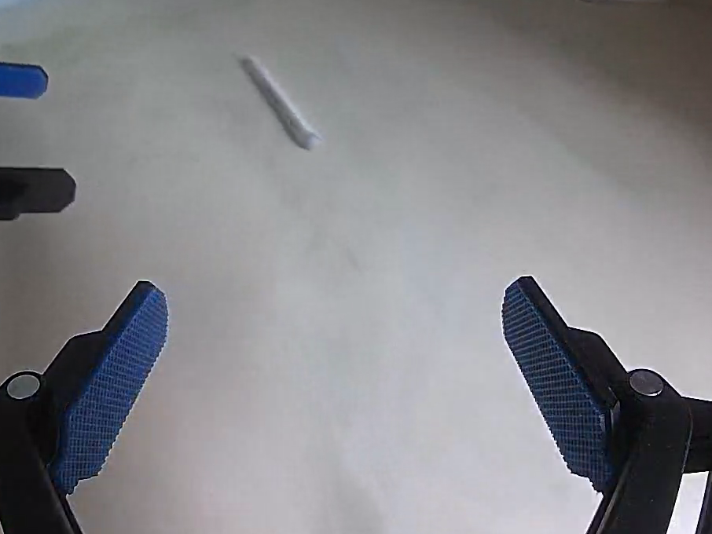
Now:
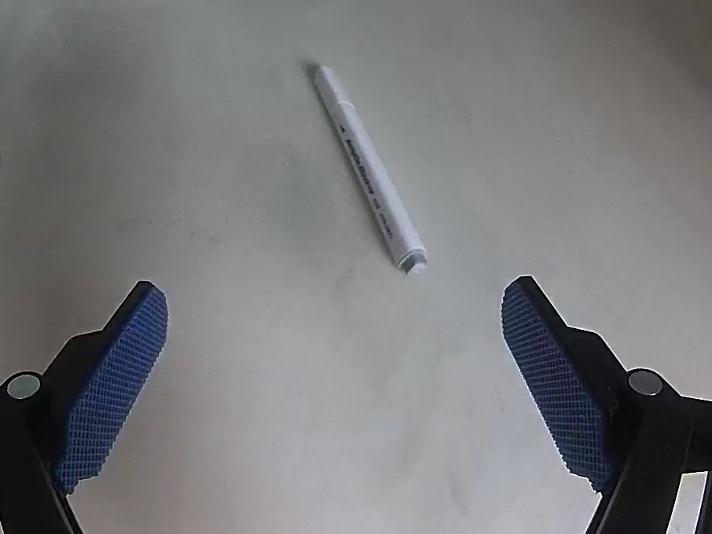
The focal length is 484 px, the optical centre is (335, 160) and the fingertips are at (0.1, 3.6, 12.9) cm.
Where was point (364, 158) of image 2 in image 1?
[307, 138]
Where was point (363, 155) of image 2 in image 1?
[306, 135]
